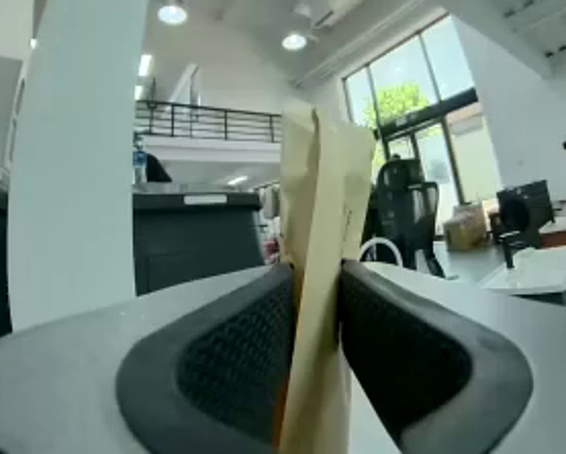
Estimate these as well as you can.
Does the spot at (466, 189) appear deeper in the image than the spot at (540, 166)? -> yep
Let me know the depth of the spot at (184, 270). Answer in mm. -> 894 millimetres
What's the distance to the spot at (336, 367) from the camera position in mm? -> 125 millimetres
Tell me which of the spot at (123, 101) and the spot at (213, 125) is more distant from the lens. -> the spot at (213, 125)
